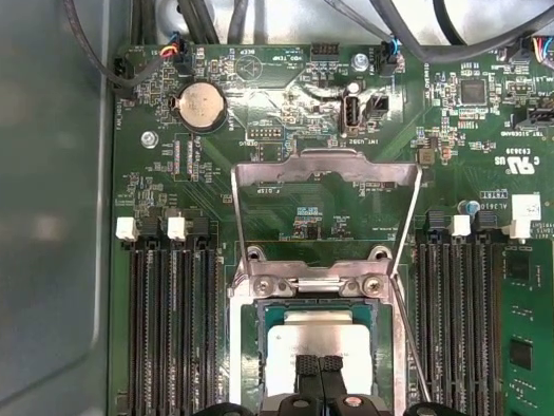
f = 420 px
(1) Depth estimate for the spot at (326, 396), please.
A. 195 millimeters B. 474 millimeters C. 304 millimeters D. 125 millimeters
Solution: D
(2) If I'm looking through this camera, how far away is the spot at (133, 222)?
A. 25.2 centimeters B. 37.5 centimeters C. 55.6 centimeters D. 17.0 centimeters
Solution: D
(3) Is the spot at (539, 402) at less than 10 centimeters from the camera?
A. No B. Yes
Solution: A
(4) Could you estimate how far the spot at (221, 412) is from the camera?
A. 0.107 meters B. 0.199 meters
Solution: A
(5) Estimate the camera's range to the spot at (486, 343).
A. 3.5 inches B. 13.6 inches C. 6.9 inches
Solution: C
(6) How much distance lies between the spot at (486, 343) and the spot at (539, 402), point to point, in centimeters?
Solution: 3.0 centimeters
